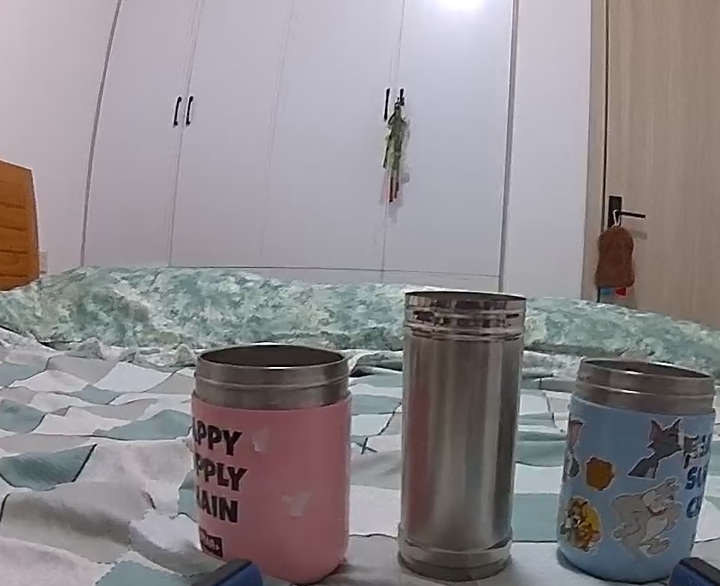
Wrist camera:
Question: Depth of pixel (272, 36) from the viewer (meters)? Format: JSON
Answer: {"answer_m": 2.51}

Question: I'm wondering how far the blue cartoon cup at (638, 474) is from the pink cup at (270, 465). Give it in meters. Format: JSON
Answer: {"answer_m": 0.18}

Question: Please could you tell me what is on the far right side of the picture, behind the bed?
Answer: A wooden door

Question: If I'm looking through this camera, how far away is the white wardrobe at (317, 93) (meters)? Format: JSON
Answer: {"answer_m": 2.47}

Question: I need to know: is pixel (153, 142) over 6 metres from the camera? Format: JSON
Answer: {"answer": false}

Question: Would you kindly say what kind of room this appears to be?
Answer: A bedroom

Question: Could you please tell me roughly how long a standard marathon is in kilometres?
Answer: About 42 kilometres

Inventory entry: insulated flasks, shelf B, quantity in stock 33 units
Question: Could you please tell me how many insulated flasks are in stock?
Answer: 33 units

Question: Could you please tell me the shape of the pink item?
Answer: Cylindrical

